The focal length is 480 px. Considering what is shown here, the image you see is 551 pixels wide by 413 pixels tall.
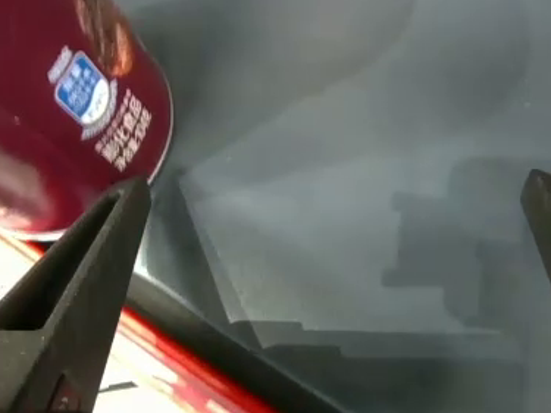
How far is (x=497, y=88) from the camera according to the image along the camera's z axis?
0.448 feet

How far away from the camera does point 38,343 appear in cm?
7.4

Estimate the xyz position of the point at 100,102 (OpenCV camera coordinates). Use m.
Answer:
(-0.038, -0.023, 0.107)

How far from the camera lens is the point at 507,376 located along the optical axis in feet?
0.37

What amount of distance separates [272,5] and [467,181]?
0.08m

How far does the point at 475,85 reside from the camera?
13.7cm

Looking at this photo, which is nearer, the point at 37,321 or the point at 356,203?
the point at 37,321

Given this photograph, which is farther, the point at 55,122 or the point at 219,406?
the point at 219,406

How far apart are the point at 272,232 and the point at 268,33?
63mm

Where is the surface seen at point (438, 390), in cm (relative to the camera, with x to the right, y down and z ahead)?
(4.0, 4.5, 11.5)

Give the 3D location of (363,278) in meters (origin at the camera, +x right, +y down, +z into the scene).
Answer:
(0.023, 0.019, 0.123)

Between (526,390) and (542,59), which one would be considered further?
(542,59)

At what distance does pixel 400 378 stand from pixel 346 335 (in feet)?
0.05

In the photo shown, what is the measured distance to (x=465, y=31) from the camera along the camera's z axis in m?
0.14

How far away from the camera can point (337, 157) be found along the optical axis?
13.3cm

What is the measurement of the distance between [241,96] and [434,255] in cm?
7.0

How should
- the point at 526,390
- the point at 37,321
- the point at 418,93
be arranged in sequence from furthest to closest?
the point at 418,93
the point at 526,390
the point at 37,321

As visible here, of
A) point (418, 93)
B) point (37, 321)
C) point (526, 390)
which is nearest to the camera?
point (37, 321)

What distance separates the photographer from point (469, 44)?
14.1 centimetres

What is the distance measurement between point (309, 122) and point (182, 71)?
4.2 cm

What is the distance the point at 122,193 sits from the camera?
0.378 feet

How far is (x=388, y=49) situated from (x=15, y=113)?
10.1 cm

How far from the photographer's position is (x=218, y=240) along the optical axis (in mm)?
129
